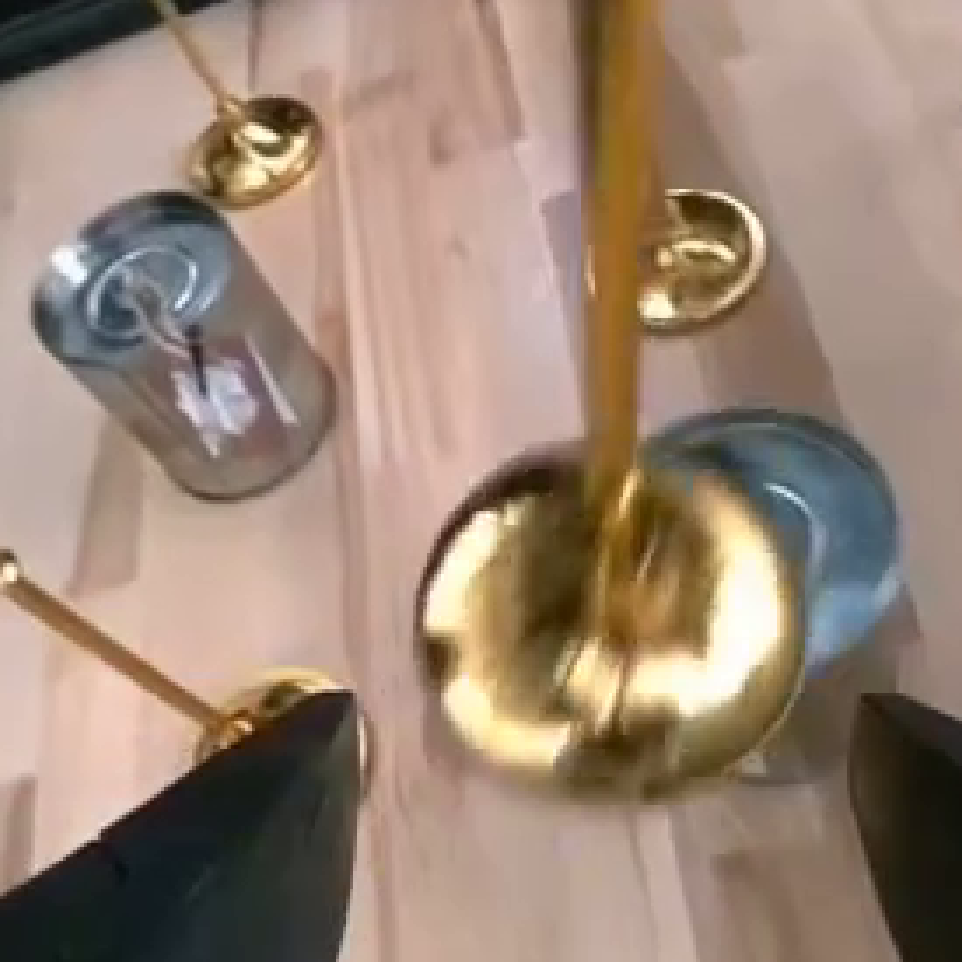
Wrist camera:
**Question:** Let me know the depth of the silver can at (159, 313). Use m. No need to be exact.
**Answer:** 0.37 m

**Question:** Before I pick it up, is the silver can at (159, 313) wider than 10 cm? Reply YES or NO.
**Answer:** NO

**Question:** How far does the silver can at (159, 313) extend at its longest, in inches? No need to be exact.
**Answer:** 4 in

